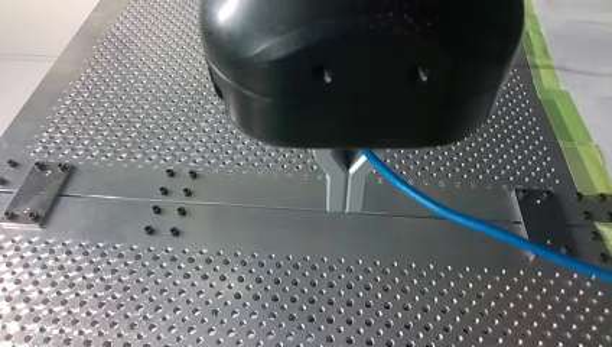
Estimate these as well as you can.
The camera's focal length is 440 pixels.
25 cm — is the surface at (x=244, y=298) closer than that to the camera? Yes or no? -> No
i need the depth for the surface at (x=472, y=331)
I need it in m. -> 0.448 m
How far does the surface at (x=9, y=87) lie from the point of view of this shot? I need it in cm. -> 174.1 cm
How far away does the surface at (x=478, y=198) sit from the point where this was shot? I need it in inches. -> 22.0 in
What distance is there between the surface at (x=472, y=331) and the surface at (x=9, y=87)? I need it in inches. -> 77.0 in
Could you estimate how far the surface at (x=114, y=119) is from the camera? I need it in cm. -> 64.4 cm
